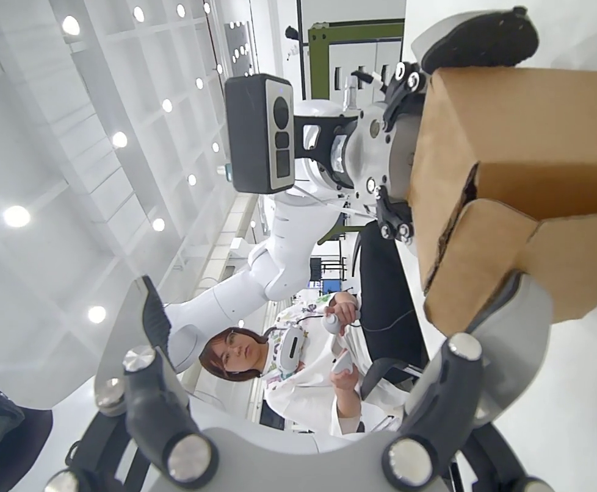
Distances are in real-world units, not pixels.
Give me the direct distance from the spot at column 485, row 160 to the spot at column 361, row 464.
About 0.10 m apart.
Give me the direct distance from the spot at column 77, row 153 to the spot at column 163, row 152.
About 1.50 m apart.
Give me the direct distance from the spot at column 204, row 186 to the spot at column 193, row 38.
About 3.04 m apart.
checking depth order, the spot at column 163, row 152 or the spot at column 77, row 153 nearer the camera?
The spot at column 77, row 153 is in front.
